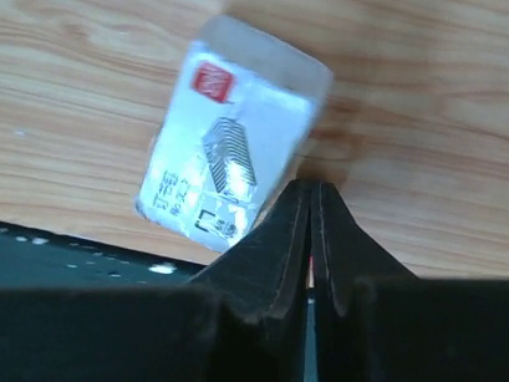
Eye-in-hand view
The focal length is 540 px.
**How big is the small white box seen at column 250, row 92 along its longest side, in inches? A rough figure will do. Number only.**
2

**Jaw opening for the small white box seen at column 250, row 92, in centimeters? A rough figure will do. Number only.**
3

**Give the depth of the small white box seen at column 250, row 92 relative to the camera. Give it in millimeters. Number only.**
115

